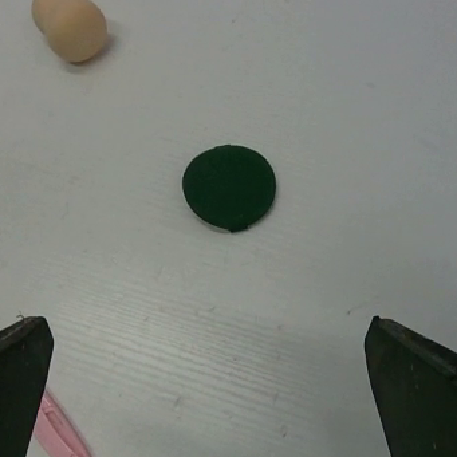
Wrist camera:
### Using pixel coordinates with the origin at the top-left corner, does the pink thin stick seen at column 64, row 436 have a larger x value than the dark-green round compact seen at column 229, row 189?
no

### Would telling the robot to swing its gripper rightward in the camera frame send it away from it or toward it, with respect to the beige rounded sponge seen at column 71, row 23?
away from it

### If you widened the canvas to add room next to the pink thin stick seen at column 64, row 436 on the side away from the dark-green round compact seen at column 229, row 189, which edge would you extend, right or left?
left

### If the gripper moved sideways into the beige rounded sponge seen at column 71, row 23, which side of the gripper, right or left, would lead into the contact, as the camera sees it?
left

